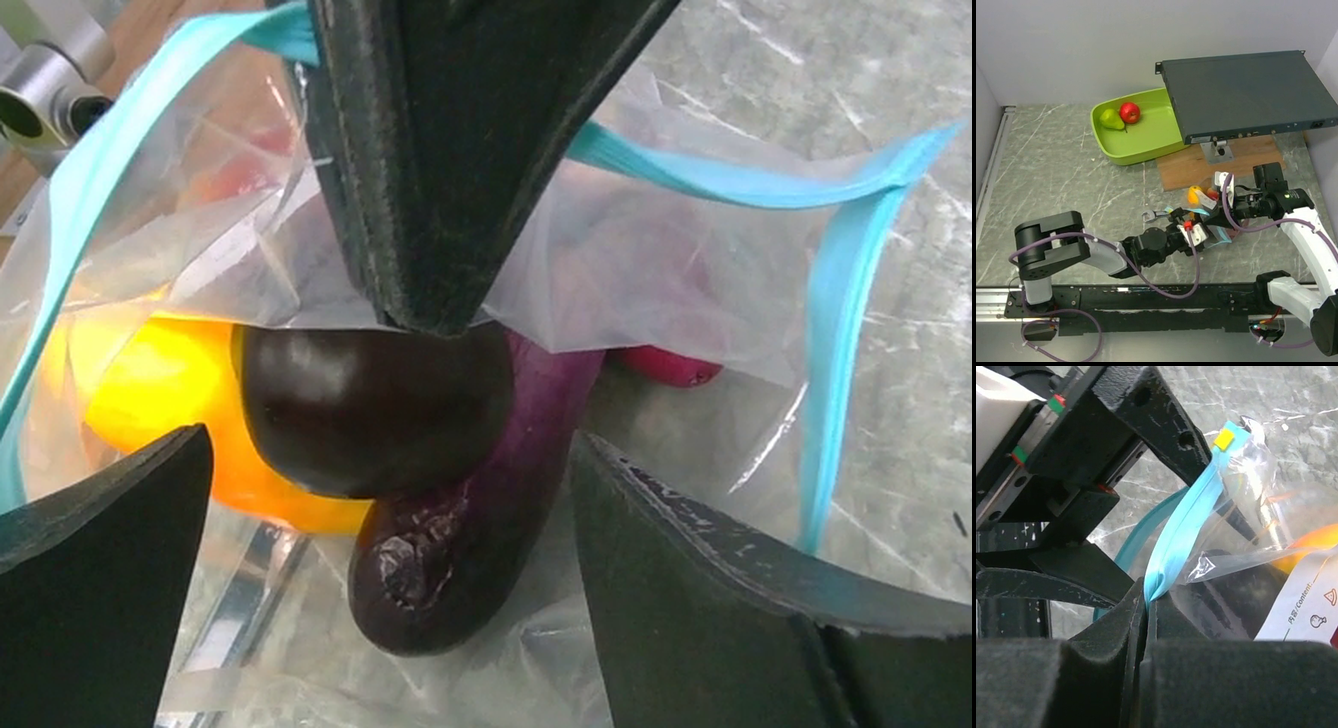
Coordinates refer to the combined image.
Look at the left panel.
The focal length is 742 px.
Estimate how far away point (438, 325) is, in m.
0.087
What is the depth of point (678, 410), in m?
0.239
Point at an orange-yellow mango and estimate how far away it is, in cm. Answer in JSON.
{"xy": [141, 389], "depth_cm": 19.2}
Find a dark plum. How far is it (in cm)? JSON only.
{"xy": [372, 400], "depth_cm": 15.8}
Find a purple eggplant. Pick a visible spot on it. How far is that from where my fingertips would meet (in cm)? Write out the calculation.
Where the fingertips would meet: pixel (389, 446), depth ≈ 14.9 cm
Purple eggplant: pixel (465, 535), depth ≈ 18.7 cm
Forward = object depth − fingertip depth = 18.7 − 14.9 = 3.8 cm
Right of the fingertips ≈ 1.8 cm
Down from the fingertips ≈ 2.7 cm
Distance = √(forward² + right² + down²) = √(3.8² + 1.8² + 2.7²) = 5.0 cm
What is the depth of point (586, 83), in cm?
8.3
